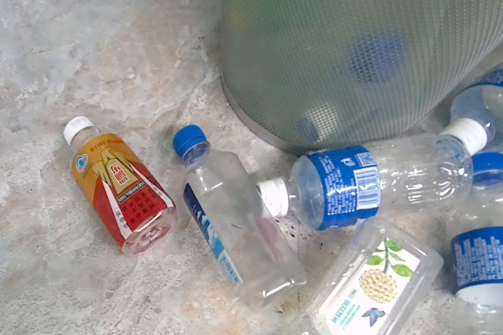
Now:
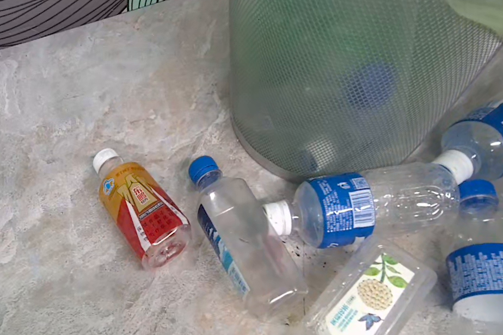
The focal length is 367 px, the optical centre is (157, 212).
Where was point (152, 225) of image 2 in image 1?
[133, 210]
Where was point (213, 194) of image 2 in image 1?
[200, 170]
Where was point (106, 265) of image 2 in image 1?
[83, 250]
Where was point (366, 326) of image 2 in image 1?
[370, 322]
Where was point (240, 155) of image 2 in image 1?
[231, 122]
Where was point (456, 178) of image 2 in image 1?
[469, 151]
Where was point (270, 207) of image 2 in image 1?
[264, 186]
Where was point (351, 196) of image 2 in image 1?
[356, 174]
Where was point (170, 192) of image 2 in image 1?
[152, 166]
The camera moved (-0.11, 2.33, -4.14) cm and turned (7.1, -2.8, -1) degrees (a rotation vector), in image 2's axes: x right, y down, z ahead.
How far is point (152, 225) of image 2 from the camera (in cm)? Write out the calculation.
Same point in image 1: (133, 210)
Lens distortion: small
Without the rotation = (133, 210) rotated by (-7.1, 2.8, 1) degrees = (151, 255)
Disparity in y = 255 - 225 = 30 px
Pixels from centre = 255 - 212 = 43 px
Depth = (focal length · move down - pixels from centre · move ahead) / disparity = (367 · 2.33 - 43 · (-4.14)) / 30 = (855.11 - (-178.02)) / 30 = 1033.13 / 30 = 34.4 cm
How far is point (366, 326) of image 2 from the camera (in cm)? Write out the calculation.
Same point in image 1: (370, 322)
Lens distortion: small, but non-square pixels can throw off triangulation
Estimated depth ≈ 27.4 cm
